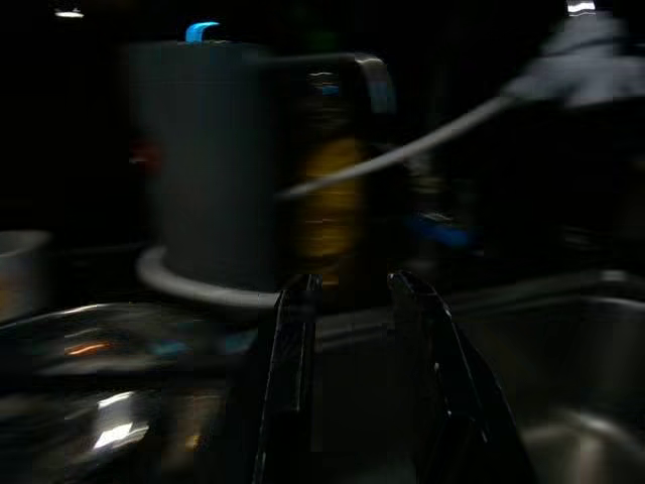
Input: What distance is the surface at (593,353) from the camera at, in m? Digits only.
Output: 0.491
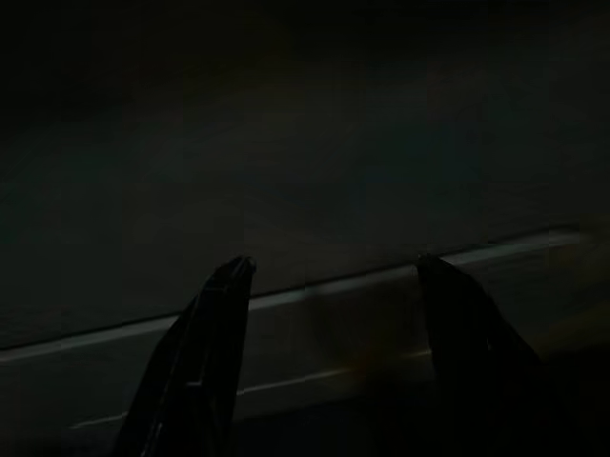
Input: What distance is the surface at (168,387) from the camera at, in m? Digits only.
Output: 0.066
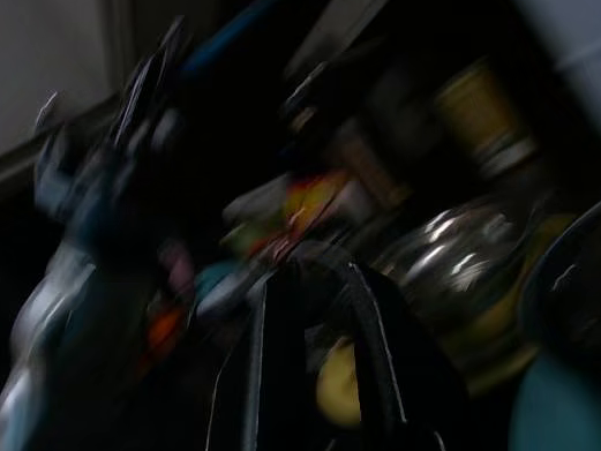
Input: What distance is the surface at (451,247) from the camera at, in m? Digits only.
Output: 0.364
